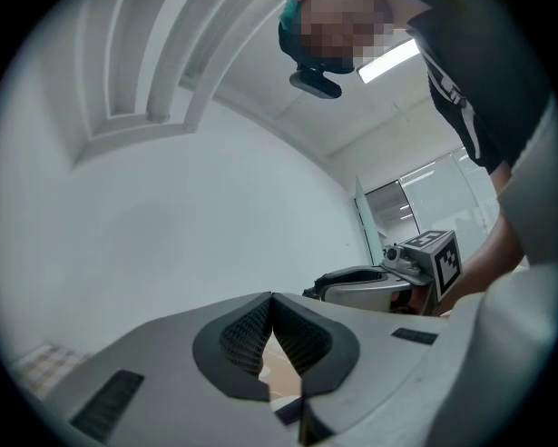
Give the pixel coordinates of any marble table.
The camera can't see the marble table from here.

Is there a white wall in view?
Yes.

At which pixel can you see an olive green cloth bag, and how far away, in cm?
I can't tell, because I don't see any olive green cloth bag.

